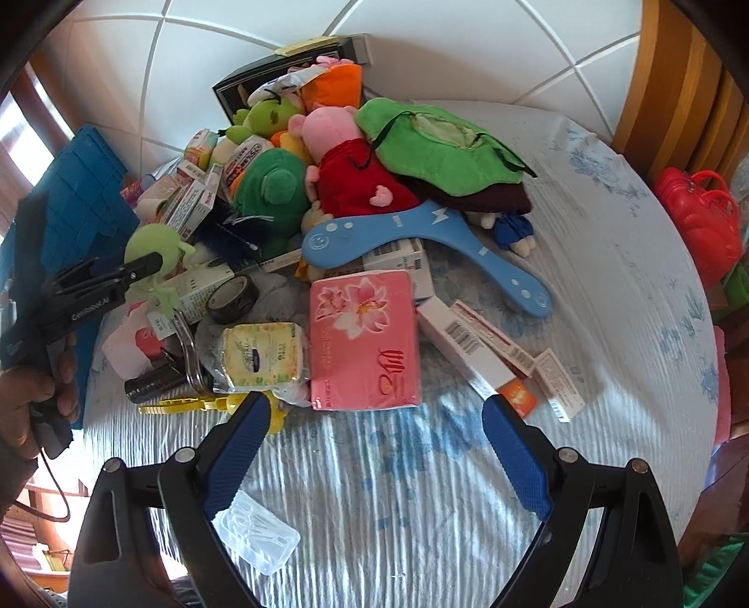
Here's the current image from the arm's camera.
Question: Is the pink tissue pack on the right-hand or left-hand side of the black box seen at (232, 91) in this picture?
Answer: right

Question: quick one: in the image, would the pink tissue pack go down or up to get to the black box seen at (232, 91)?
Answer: up

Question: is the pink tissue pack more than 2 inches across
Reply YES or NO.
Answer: YES

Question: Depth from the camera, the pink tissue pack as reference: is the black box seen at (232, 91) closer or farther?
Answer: farther

